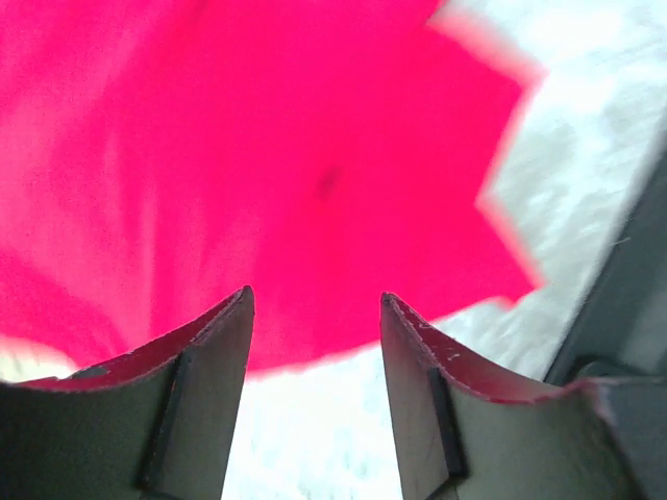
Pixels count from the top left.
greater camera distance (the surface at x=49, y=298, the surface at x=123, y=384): surface at x=49, y=298
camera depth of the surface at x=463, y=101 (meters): 0.225
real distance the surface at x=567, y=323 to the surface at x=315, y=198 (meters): 0.182
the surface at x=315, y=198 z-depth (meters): 0.238
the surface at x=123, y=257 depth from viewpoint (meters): 0.245
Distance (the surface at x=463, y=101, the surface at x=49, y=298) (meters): 0.274
